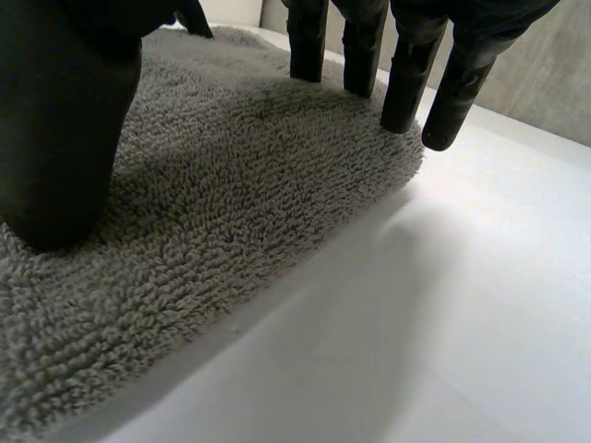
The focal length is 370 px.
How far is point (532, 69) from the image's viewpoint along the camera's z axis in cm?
51.9

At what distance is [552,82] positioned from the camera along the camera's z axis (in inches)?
19.96

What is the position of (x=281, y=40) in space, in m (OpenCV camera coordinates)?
(-0.022, -0.359, 0.728)

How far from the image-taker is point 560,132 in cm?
51.5

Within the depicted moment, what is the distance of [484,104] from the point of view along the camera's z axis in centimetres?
57.2

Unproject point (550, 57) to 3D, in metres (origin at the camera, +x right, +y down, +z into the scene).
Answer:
(0.360, -0.224, 0.501)

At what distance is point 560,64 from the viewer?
0.50 metres

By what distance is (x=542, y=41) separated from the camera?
503 mm

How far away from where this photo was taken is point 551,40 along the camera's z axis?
49.5 cm

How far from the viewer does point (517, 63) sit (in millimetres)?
529

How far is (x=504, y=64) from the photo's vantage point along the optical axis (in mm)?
540

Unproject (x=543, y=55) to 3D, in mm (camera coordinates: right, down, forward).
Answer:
(353, -229, 506)
